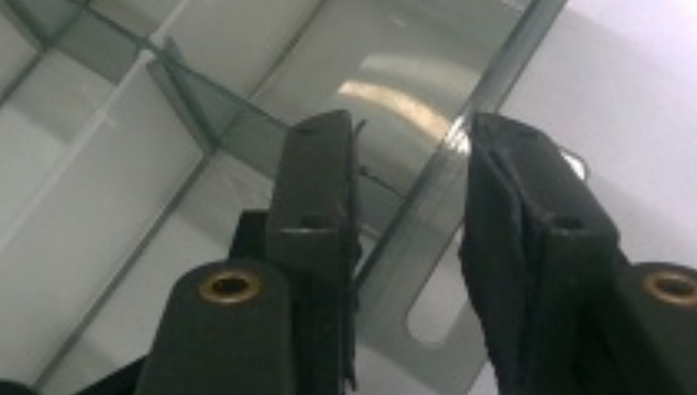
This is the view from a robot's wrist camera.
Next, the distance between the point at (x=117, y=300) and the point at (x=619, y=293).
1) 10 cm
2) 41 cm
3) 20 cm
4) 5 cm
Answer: 1)
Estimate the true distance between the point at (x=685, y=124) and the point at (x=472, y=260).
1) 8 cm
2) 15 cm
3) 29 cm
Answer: 1)
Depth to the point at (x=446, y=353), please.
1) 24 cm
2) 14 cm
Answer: 2)
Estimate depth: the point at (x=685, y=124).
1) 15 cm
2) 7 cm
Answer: 1)
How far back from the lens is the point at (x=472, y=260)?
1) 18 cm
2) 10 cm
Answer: 2)
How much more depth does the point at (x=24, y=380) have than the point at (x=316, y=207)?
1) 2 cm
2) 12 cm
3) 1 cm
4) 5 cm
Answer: 4)
